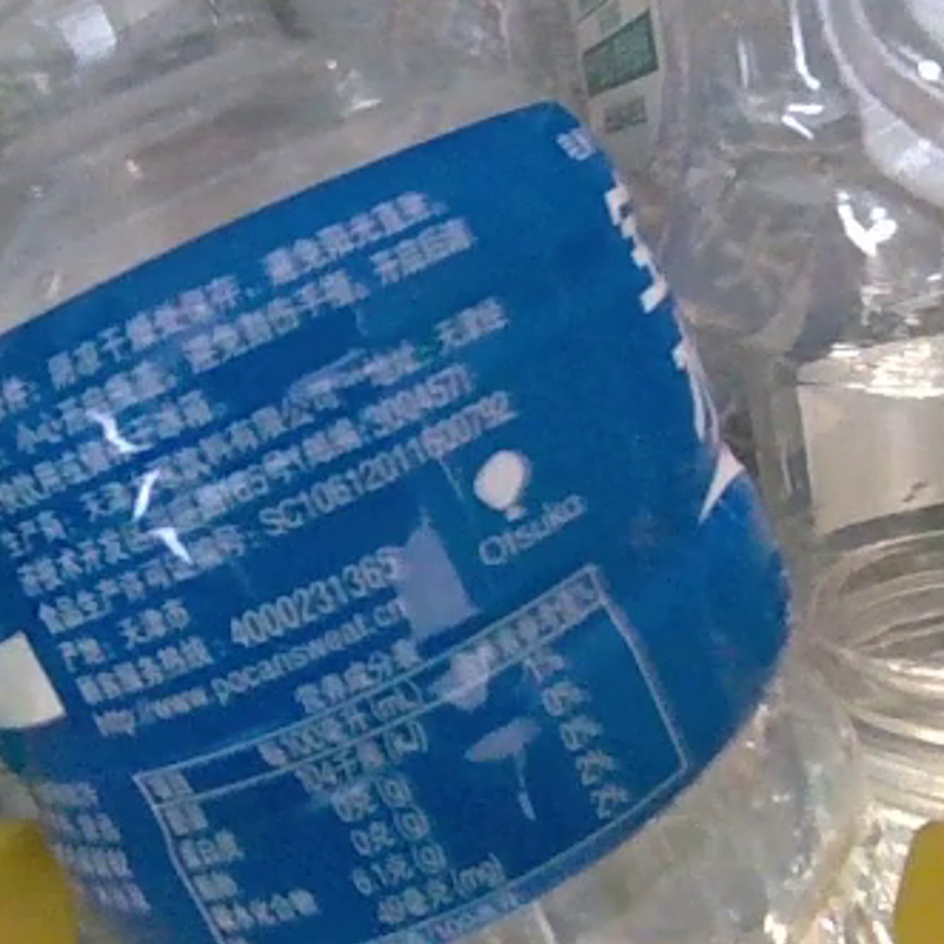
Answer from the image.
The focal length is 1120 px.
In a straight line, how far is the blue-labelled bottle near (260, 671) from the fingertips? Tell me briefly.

About 1.5 inches from the blue-labelled bottle near (260, 671).

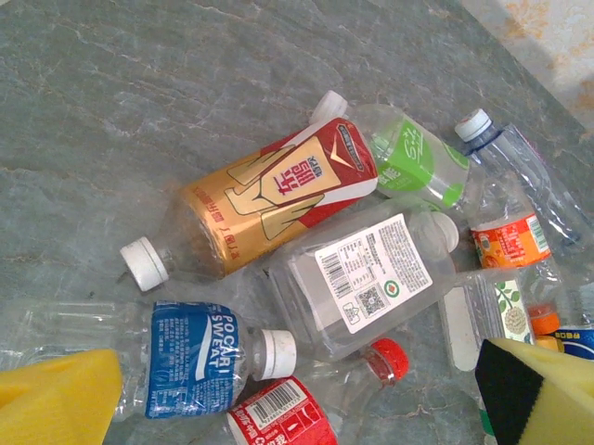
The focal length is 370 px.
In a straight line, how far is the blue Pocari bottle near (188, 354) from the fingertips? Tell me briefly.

About 4.8 inches from the blue Pocari bottle near (188, 354).

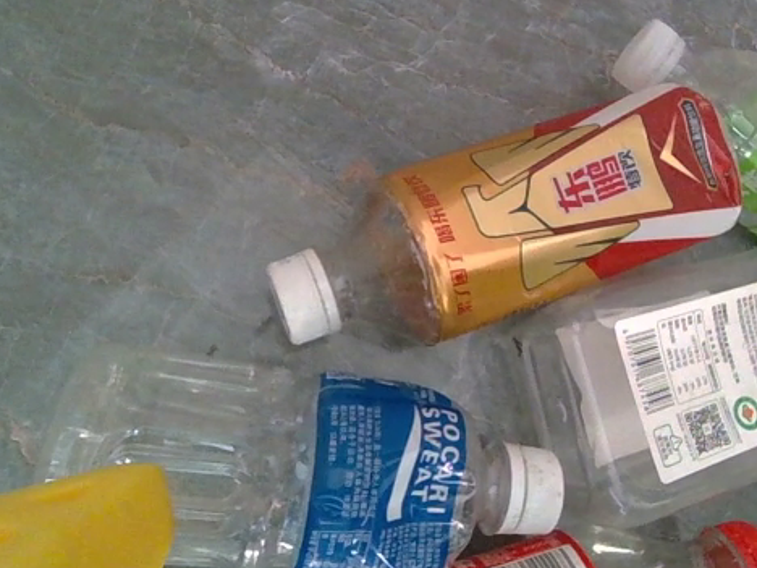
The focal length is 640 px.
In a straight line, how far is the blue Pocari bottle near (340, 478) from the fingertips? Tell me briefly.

About 4.2 inches from the blue Pocari bottle near (340, 478).

